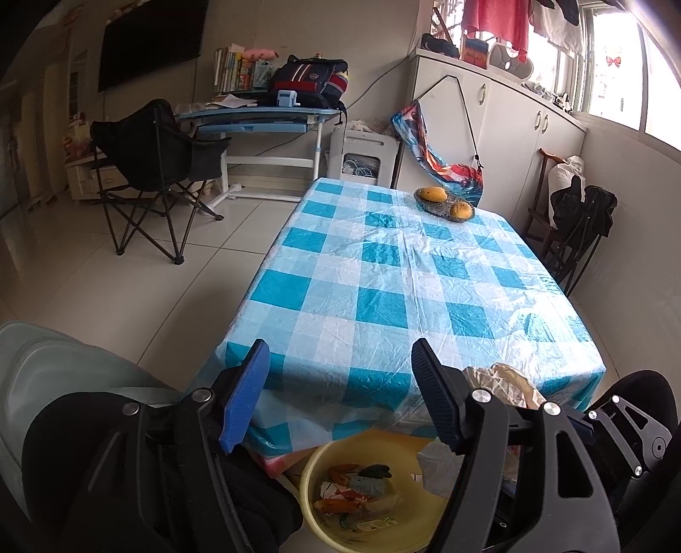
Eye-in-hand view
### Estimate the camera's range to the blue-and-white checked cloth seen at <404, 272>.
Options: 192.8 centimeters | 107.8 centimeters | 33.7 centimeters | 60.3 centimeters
33.7 centimeters

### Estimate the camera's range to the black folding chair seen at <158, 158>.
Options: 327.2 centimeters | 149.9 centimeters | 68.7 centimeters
68.7 centimeters

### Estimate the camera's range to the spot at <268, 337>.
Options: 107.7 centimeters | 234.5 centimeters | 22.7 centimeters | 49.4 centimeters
22.7 centimeters

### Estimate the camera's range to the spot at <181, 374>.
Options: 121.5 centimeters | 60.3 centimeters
60.3 centimeters

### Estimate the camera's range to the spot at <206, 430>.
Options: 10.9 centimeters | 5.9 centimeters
5.9 centimeters

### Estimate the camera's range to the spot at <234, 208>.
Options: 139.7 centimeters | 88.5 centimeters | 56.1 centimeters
139.7 centimeters

